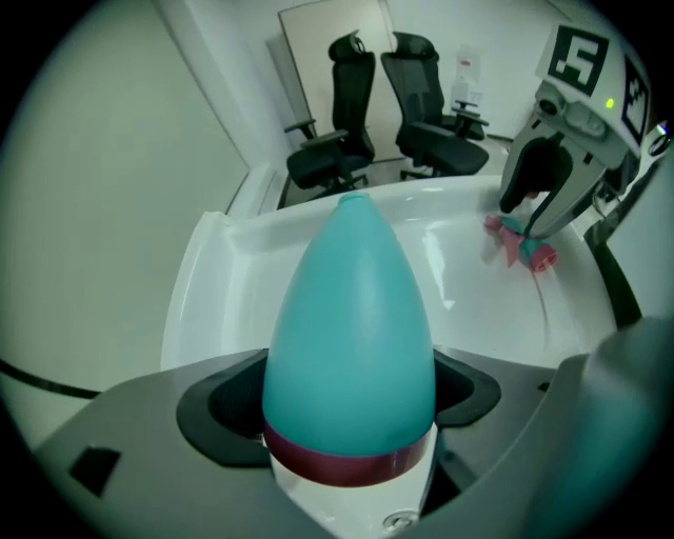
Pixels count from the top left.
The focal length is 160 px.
measured depth of the surface at (209, 193) (centimetres)	87.2
the surface at (275, 202) depth (from camera) (centimetres)	143.8
sensor-to-surface at (237, 160) distance (centimetres)	113.7
